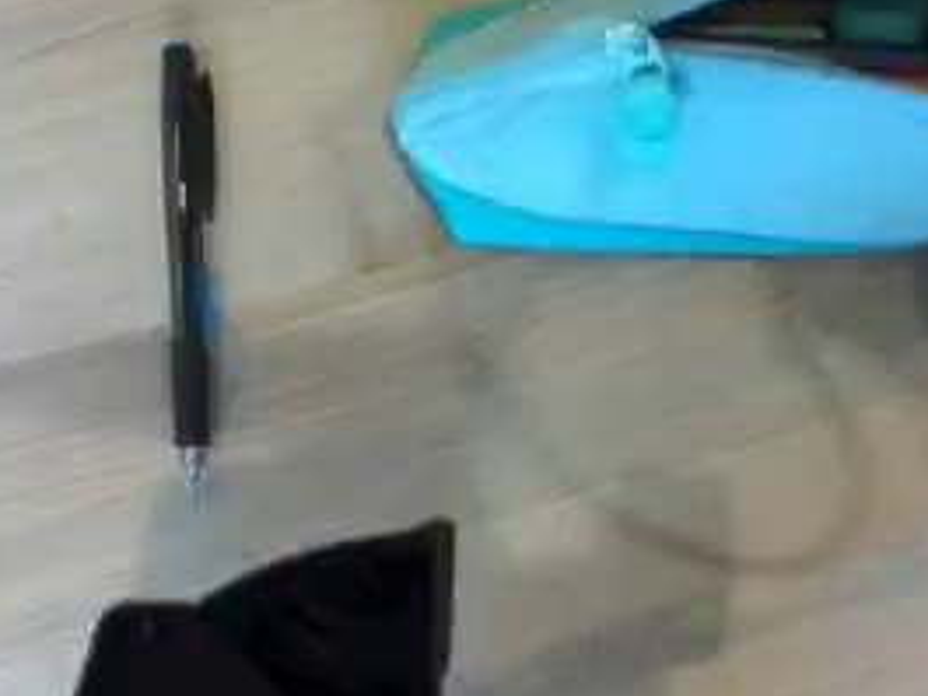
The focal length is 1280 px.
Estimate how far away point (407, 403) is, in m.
0.426
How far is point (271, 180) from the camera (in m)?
0.417
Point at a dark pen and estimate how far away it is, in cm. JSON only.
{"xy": [190, 99], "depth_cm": 40.6}
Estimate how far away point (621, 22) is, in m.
0.339
